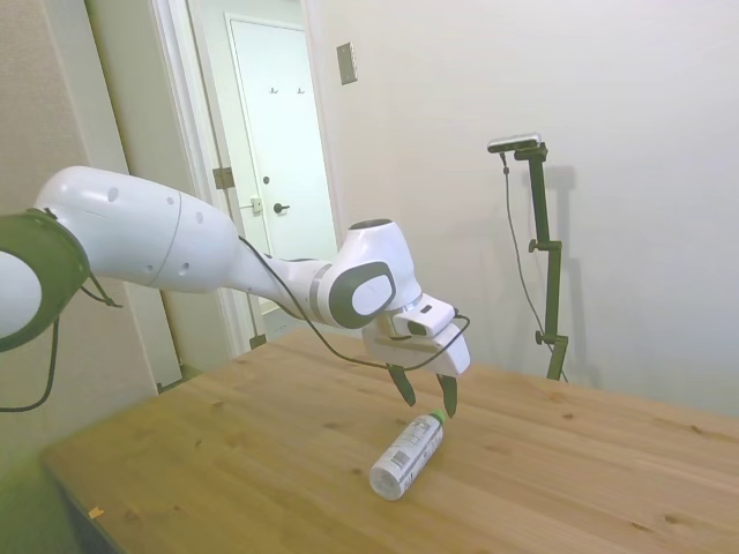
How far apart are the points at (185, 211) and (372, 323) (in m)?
0.391
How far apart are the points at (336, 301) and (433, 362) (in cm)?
20.2
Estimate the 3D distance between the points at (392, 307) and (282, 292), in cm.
16.4
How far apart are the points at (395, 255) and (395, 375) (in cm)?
24.8
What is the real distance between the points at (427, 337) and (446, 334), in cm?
2.7
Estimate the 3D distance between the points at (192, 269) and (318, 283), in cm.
19.0
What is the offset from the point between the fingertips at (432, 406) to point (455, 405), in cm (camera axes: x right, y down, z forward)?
3.3, -1.2, -3.7
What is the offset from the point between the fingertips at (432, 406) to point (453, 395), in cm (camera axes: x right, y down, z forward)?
2.7, -3.3, -4.9
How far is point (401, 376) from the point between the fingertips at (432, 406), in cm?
7.4
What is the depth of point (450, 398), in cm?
73.3
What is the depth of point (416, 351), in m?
0.716
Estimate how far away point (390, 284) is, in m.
0.636
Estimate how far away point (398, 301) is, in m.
0.674
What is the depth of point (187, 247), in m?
0.457
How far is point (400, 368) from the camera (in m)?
0.787
